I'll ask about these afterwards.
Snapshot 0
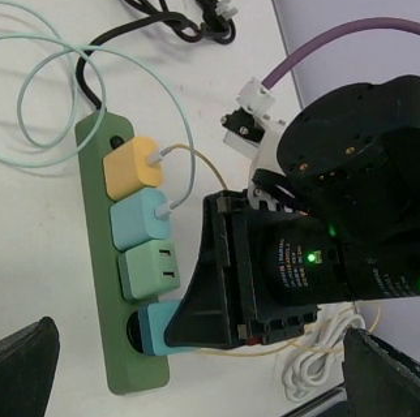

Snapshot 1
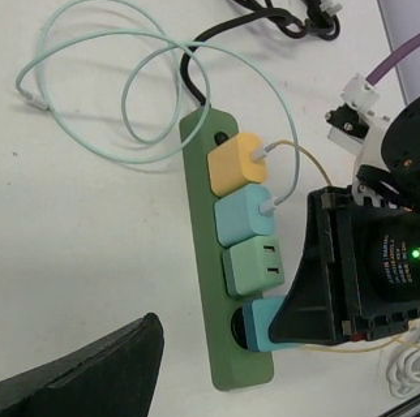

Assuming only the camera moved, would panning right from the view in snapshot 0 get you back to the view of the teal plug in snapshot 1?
no
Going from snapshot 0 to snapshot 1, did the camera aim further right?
no
